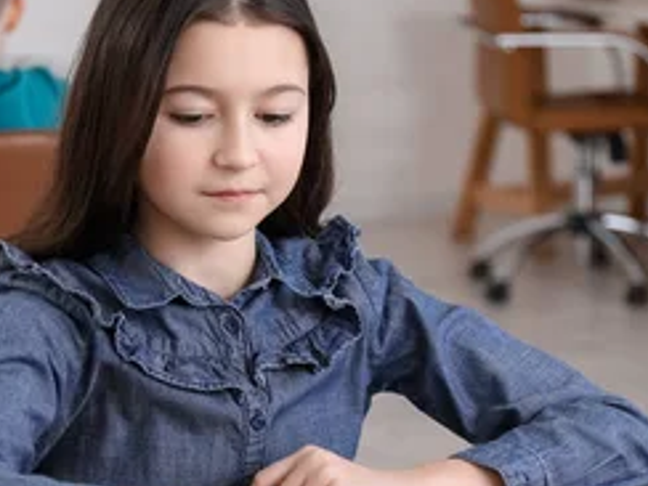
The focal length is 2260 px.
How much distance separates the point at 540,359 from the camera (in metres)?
1.97

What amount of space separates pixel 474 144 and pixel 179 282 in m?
5.47

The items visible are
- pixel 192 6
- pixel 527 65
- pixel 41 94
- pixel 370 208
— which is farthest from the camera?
pixel 370 208

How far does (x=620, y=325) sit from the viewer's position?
5.89 metres

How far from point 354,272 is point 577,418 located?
25 cm

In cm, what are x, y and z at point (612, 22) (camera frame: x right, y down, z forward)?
(88, -67, 690)

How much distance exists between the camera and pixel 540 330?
19.1ft

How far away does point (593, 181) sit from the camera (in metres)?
6.51

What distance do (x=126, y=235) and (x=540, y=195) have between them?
4.96 m

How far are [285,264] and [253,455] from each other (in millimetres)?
172

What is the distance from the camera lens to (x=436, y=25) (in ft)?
24.5

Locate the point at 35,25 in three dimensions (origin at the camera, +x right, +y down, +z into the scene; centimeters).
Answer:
(-88, -67, 695)

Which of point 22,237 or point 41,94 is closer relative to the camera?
point 22,237

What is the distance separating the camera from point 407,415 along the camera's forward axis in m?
5.00

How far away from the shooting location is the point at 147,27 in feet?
5.81

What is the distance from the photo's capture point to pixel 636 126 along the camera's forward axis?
6.24m

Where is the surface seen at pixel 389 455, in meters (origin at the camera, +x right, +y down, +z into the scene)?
(0.13, 0.44, 4.63)

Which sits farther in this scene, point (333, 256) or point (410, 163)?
point (410, 163)

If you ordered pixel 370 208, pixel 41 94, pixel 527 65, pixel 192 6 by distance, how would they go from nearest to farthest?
pixel 192 6 → pixel 41 94 → pixel 527 65 → pixel 370 208

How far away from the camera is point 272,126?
1.81 meters

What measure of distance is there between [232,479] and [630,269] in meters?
4.47

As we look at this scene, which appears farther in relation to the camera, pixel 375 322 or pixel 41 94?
pixel 41 94

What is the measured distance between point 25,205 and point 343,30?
169 inches
